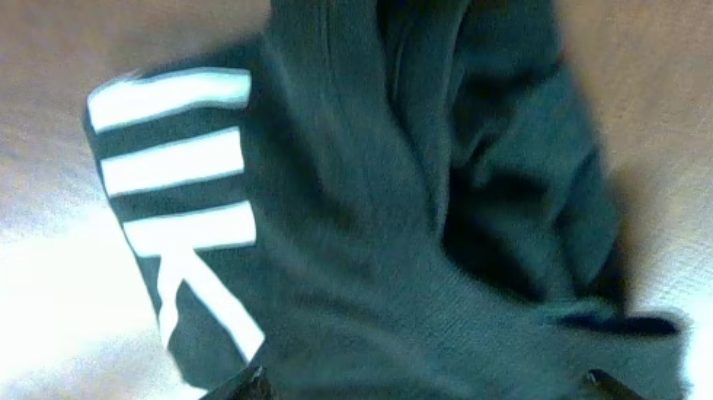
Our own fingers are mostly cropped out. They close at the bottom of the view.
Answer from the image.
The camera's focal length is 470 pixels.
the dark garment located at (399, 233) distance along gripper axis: 4.0 in
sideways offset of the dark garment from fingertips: 0.4 in left
